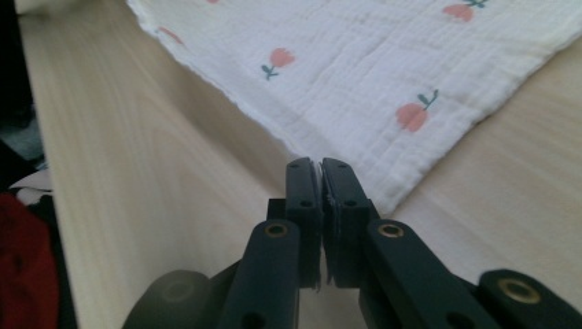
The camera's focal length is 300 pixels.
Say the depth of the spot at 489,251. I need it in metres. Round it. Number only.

0.11

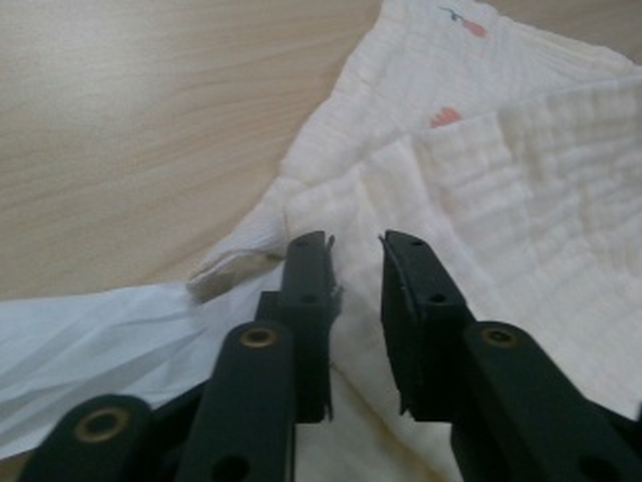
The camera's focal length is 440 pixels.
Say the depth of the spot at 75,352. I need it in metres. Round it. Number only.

0.08

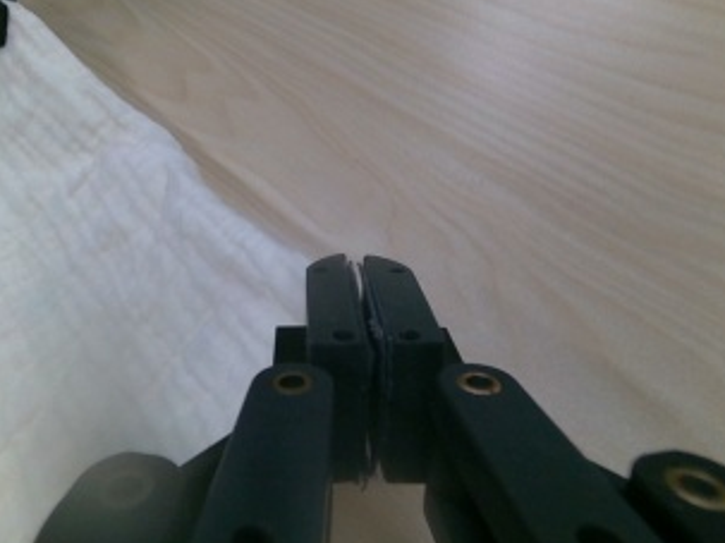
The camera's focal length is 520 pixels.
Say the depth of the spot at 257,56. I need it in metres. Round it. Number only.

0.24

